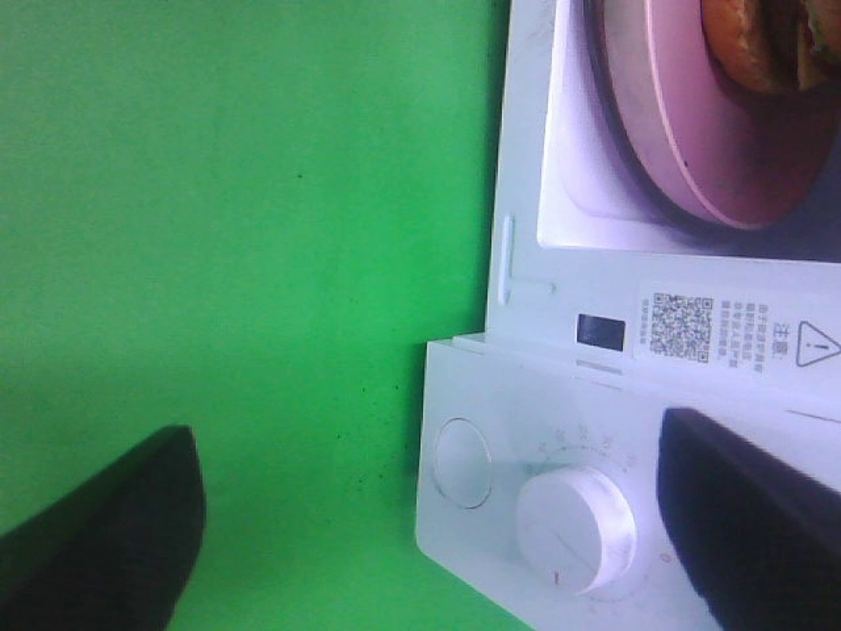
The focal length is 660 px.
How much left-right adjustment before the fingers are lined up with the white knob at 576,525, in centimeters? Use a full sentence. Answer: The lateral shift required before the jaws line up with the white knob at 576,525 is 4.9 cm to the right.
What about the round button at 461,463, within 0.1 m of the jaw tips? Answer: no
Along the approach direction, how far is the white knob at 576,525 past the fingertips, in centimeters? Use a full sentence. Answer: Depth-wise, along the approach, the white knob at 576,525 lies in front of the fingers by 6.4 cm.
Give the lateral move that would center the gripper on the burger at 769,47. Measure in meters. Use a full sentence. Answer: The arm's lateral step to align the jaws with the burger at 769,47 is 0.167 m to the right.
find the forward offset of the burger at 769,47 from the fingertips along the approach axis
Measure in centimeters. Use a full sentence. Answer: The approach depth from the fingertips to the burger at 769,47 is about 22.5 cm.
